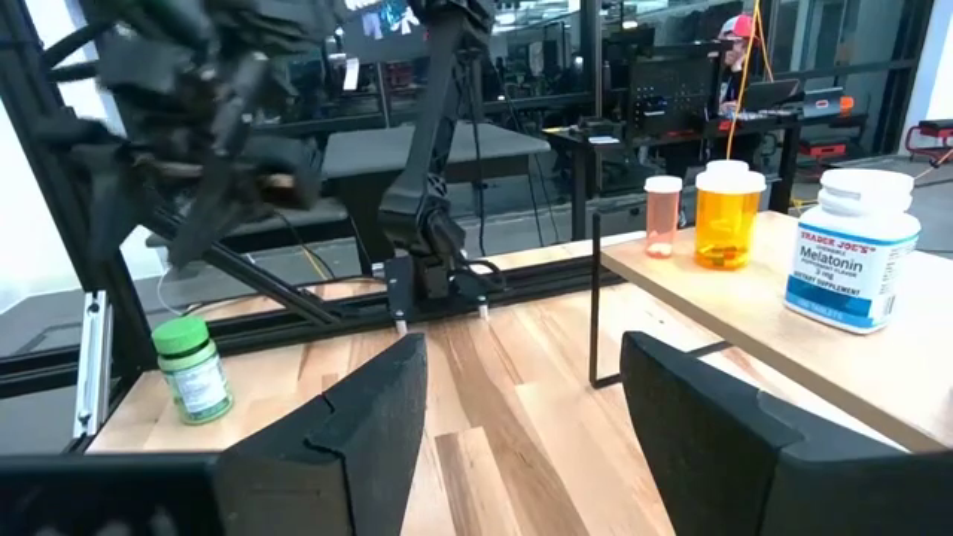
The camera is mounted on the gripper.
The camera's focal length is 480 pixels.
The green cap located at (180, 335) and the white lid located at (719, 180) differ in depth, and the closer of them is the white lid.
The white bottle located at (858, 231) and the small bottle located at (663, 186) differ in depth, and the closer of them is the white bottle.
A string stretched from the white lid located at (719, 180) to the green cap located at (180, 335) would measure 18.5 in.
